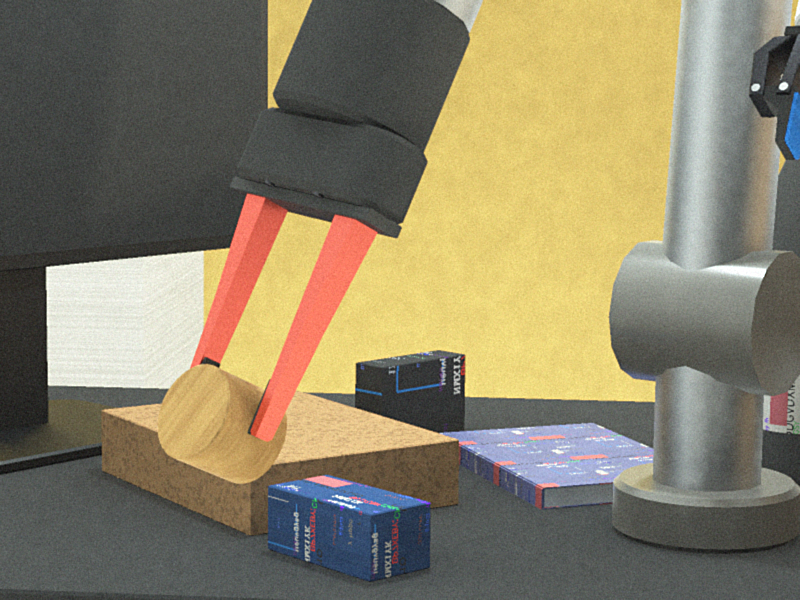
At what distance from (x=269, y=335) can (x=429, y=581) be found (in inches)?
141.09

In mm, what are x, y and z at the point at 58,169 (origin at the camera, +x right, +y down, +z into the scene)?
(-268, -103, 1556)

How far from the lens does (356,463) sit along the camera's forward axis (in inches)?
51.83

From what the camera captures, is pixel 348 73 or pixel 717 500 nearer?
pixel 348 73

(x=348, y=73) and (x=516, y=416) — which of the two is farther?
(x=516, y=416)

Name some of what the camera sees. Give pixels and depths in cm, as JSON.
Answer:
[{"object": "cylinder", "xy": [217, 425], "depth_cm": 86.5}]

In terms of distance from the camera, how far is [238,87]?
1.692 meters

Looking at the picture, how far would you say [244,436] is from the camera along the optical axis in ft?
2.866

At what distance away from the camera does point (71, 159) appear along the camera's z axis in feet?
5.134

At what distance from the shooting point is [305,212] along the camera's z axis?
2.990ft

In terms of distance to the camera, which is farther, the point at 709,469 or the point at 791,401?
the point at 791,401

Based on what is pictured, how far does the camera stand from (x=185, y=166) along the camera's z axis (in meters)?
1.655

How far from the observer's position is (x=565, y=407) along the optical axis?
1.727 m

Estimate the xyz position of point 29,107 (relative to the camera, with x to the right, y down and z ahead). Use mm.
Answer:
(-286, -149, 1529)

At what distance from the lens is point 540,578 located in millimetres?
1187

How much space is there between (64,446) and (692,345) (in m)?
0.512

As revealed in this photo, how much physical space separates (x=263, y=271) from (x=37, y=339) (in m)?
3.149

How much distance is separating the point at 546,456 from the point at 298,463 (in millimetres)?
239
